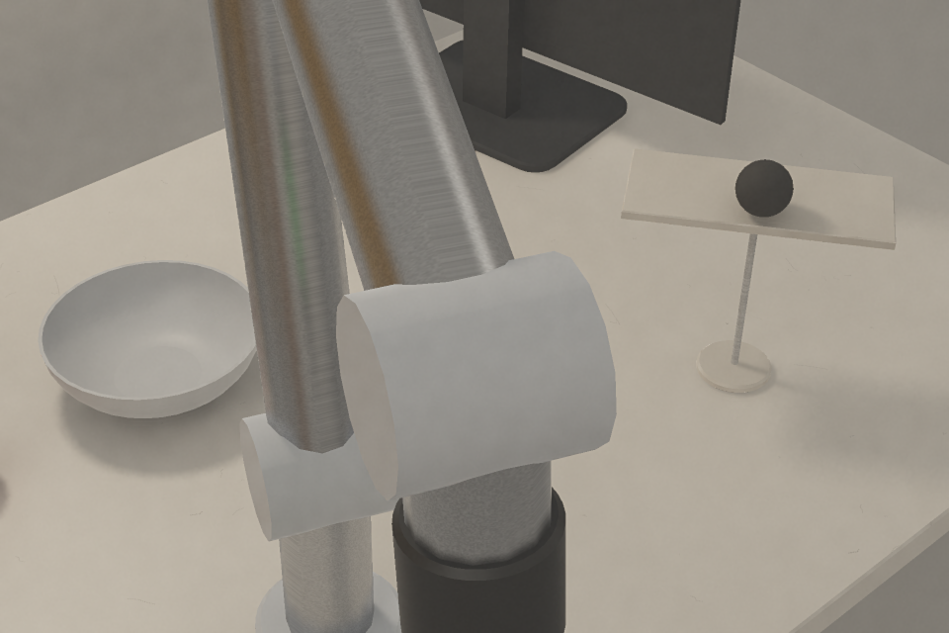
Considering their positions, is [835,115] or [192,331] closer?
[192,331]

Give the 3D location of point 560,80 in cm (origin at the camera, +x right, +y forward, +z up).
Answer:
(8.9, 169.3, 24.6)

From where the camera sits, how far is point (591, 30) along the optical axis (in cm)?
154.0

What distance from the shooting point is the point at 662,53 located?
1500 millimetres

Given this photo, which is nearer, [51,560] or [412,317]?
[412,317]

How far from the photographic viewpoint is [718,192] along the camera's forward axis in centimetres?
123.9

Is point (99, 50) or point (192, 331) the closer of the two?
point (192, 331)

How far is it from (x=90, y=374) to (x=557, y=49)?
56.2cm

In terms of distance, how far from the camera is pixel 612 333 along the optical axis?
4.544ft

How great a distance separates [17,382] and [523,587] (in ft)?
2.628

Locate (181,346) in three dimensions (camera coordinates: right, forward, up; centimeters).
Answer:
(-24.5, 135.6, -2.5)

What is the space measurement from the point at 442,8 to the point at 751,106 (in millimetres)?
335

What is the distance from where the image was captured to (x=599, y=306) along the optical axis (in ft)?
4.641

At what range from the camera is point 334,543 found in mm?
1008

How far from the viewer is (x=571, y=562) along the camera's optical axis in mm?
1180

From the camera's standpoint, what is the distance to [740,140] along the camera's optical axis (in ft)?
5.335

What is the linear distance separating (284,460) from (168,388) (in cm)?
38.0

